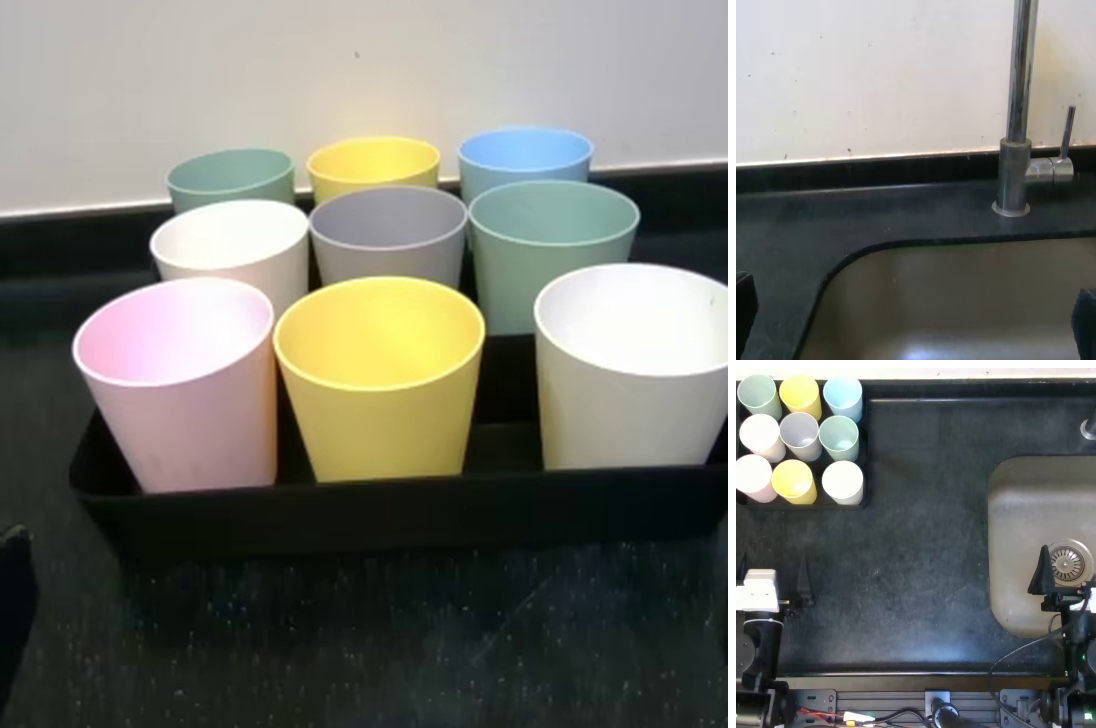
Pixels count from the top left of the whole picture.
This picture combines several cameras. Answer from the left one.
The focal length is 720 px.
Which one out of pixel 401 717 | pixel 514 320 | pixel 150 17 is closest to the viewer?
pixel 401 717

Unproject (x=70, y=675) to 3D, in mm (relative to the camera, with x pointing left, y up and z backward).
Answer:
(114, -121, -277)

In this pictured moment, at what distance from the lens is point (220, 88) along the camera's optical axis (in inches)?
20.68

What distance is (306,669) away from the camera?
27.6 centimetres

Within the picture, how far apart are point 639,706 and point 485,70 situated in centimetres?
42.8

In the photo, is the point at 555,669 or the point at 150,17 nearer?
the point at 555,669

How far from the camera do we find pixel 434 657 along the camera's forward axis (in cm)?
27.7

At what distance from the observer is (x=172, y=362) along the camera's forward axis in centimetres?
34.1

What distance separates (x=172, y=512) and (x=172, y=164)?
346mm

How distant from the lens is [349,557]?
1.057 ft

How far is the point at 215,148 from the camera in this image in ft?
1.806

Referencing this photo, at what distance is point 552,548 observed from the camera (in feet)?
1.050

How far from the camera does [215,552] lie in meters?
0.316

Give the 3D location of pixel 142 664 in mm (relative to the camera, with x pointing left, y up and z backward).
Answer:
(87, -117, -281)

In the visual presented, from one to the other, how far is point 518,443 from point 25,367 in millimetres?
320

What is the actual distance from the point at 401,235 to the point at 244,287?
0.138 meters

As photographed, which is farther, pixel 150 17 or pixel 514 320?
pixel 150 17
